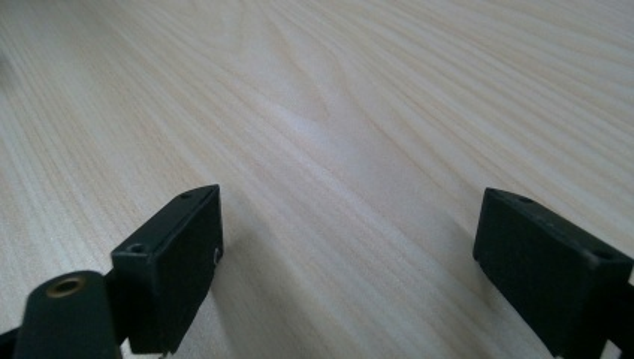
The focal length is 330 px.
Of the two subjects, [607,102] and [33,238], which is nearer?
[33,238]

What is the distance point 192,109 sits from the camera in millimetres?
132

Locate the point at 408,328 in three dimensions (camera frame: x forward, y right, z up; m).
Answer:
(0.093, 0.027, -0.043)

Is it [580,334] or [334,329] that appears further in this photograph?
[334,329]

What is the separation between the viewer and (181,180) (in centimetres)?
11.7

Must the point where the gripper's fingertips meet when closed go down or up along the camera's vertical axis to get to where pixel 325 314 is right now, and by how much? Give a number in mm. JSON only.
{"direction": "down", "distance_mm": 31}

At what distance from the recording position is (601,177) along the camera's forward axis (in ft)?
0.378

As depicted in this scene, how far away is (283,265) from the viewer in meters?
0.102

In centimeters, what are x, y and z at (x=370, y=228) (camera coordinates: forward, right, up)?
(10.8, 1.8, -1.6)

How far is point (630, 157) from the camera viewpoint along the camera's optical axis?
0.119 metres

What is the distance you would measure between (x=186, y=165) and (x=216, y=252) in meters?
0.039

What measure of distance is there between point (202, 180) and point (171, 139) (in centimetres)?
2.3

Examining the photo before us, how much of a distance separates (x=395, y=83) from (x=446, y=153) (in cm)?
3.8

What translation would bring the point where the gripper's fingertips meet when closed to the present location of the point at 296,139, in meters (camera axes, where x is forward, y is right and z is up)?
(0.012, -0.016, 0.024)

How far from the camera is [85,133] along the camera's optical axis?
0.127 m

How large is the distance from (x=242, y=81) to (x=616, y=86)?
0.158 metres

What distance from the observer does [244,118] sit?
0.129m

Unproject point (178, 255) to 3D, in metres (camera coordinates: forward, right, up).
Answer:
(0.067, -0.029, -0.016)

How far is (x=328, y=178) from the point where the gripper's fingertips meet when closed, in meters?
0.011

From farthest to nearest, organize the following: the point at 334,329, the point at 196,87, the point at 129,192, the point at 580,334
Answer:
the point at 196,87 → the point at 129,192 → the point at 334,329 → the point at 580,334

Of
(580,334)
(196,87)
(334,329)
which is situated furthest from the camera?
(196,87)

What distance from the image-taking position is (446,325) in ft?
0.306

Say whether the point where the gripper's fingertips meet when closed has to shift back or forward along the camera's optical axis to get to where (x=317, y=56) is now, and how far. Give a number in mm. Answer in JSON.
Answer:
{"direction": "forward", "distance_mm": 33}

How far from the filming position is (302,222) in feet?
0.357

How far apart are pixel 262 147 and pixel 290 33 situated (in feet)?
0.213

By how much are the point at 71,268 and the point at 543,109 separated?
0.594ft

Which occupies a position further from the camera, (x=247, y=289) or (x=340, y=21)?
(x=340, y=21)
